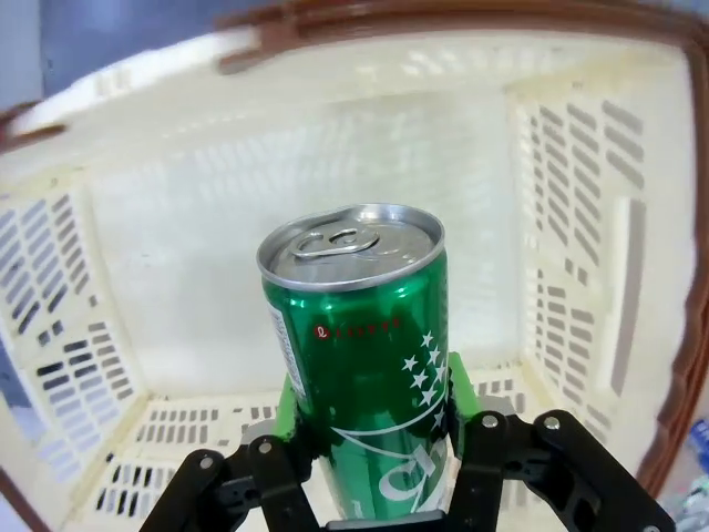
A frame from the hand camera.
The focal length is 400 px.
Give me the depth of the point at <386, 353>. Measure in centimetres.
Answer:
10.8 cm
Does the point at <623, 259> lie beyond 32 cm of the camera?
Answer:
No
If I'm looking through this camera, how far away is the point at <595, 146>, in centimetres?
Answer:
16.5 cm
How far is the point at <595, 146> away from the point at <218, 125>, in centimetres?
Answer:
25.3 cm
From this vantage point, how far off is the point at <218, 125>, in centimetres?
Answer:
27.9 cm
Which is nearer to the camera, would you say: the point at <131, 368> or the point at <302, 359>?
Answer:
The point at <302, 359>
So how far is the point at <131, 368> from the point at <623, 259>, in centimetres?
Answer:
40.3 cm
